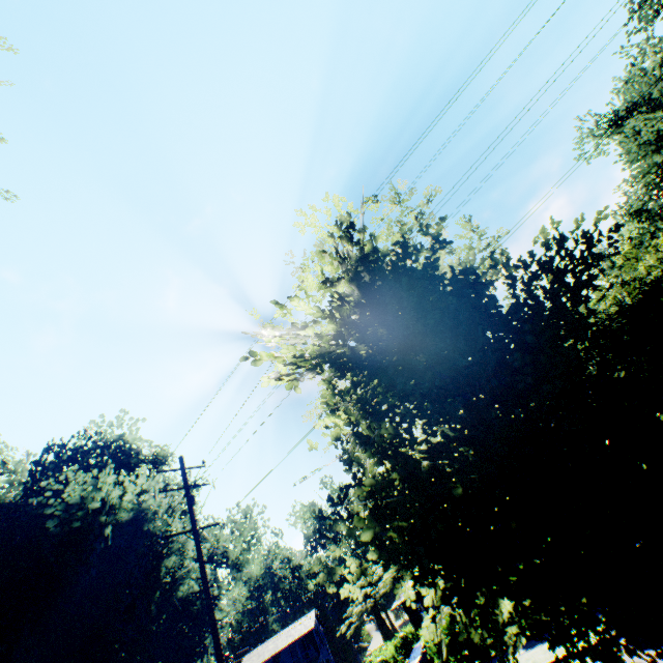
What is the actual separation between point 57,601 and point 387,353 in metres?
23.7

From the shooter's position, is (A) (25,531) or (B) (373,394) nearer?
(B) (373,394)

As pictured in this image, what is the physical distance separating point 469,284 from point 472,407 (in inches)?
56.7

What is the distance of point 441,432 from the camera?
3.16 m

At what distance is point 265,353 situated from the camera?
3.77 metres

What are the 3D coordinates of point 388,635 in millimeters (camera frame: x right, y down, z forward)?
(13517, 71483, 77938)

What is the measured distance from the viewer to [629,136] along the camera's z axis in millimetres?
37625

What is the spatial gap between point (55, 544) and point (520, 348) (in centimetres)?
2400

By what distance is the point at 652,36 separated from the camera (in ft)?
120

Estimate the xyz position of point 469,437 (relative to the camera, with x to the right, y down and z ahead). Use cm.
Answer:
(96, 74, 230)

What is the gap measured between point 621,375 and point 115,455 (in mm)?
36507

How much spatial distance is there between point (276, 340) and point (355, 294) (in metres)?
1.14

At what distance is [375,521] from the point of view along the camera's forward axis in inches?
101

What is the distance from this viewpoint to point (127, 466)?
95.3ft

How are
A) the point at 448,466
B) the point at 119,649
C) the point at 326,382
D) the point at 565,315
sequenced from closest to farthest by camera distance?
the point at 565,315, the point at 326,382, the point at 448,466, the point at 119,649

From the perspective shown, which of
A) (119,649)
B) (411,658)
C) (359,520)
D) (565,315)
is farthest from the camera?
(411,658)

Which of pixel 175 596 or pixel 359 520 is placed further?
pixel 175 596

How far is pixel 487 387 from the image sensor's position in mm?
2631

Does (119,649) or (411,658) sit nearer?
(119,649)

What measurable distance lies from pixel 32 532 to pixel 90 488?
3.15 meters

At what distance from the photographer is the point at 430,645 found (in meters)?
19.2

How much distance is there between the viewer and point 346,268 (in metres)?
3.96

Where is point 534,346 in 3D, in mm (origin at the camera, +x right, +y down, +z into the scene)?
(2015, 149, 3299)
